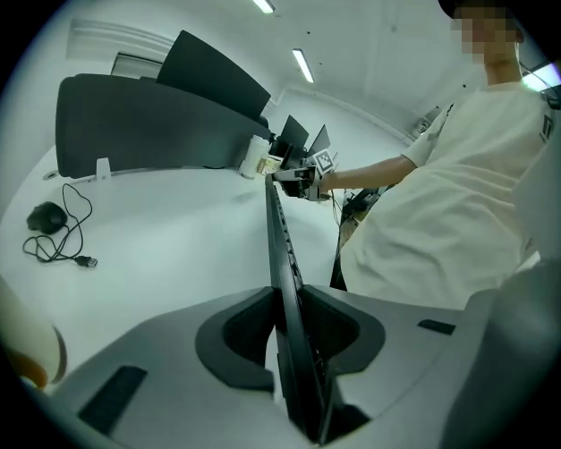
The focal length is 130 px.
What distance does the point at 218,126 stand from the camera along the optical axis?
40.9 centimetres

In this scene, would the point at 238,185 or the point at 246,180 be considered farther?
the point at 246,180

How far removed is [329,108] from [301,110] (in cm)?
84.4

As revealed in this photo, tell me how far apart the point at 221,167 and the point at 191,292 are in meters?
0.57

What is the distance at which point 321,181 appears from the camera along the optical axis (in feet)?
1.26

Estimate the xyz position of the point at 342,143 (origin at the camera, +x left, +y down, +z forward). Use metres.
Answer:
(-1.703, -2.248, 3.197)

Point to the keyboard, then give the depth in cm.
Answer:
[282,254], 12.9 cm

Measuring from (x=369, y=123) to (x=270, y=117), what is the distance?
2976 mm

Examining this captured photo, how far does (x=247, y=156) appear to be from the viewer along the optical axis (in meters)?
0.56

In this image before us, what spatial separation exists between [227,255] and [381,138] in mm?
4526

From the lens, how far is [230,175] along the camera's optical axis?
1.824 ft

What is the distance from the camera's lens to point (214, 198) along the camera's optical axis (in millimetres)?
362

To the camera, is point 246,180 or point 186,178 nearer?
point 186,178

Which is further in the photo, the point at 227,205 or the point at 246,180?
the point at 246,180

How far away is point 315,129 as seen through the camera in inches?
130.34

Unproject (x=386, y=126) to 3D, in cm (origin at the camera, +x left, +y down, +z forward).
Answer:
(-287.9, -268.4, 259.7)

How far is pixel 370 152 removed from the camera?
300.8cm

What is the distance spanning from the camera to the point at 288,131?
101.2cm
